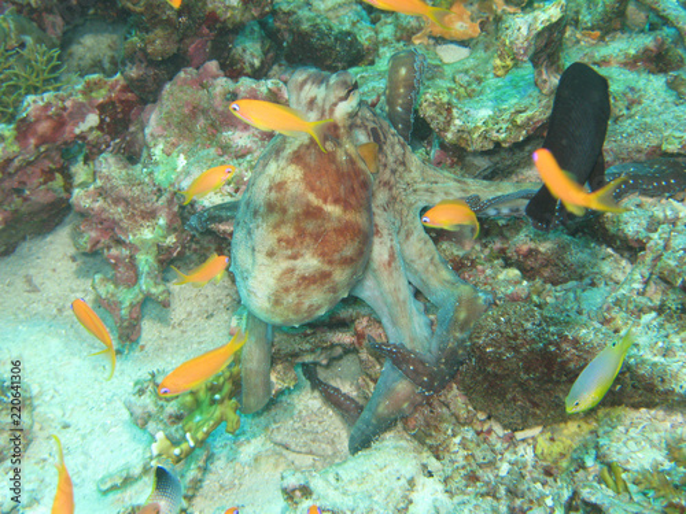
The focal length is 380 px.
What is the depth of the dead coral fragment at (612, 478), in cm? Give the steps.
Edge pixels: (609, 463), (620, 494)
True size ≈ 22.3 cm
Apparent size = √((620 − 609)² + (494 − 463)²) = 33 px
Depth = focal length × true size / apparent size = 380 × 22.3 / 33 = 256.8 cm
